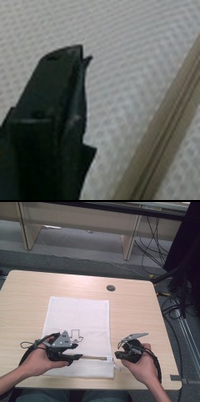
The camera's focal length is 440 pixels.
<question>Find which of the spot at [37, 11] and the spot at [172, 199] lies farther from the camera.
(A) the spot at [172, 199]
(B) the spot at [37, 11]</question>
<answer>(B)</answer>
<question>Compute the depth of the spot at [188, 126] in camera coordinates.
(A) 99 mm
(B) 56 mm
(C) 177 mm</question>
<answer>(C)</answer>
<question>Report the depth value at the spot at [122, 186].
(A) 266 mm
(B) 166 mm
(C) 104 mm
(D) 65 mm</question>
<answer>(B)</answer>
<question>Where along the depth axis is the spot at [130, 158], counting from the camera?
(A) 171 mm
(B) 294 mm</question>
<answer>(A)</answer>
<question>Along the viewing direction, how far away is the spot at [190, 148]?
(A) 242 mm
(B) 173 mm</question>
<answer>(B)</answer>
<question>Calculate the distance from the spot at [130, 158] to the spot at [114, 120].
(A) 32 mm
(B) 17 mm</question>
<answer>(B)</answer>
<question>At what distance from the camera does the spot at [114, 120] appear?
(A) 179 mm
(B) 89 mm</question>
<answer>(A)</answer>
